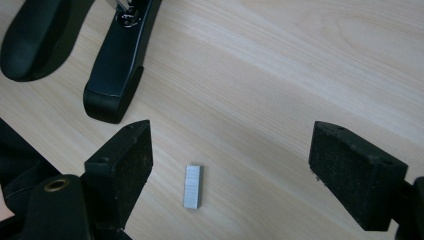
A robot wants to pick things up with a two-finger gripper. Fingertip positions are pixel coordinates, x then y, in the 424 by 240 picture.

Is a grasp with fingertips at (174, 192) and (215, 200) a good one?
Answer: Yes

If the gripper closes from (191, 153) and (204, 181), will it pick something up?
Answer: No

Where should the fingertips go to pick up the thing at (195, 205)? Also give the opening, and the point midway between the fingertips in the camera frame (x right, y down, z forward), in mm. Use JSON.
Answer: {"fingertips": [[175, 183], [215, 187]], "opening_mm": 35, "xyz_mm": [-14, 56, 185]}

